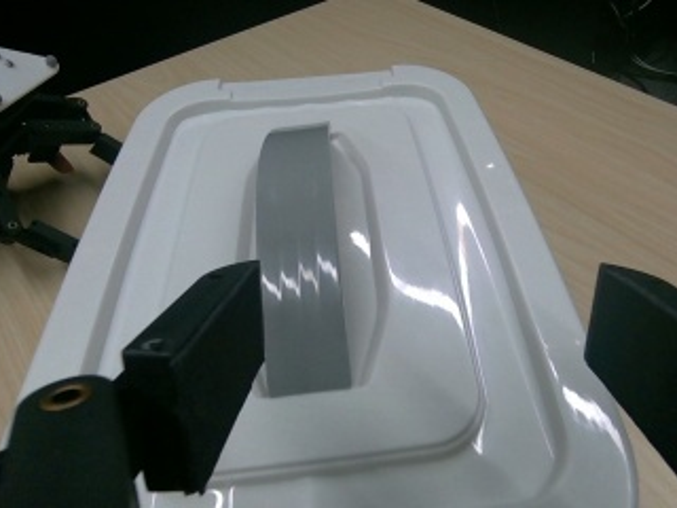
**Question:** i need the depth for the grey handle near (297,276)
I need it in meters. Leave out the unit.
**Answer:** 0.146

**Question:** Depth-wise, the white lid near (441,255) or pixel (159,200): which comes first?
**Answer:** white lid near (441,255)

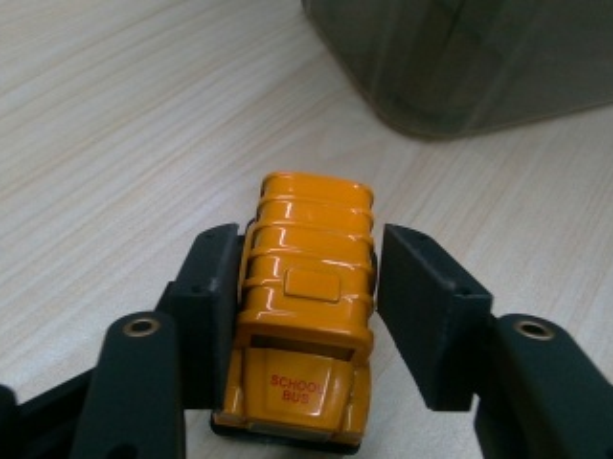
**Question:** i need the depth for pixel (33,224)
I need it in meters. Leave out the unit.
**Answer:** 0.130

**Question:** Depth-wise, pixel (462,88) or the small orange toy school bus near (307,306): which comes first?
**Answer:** small orange toy school bus near (307,306)

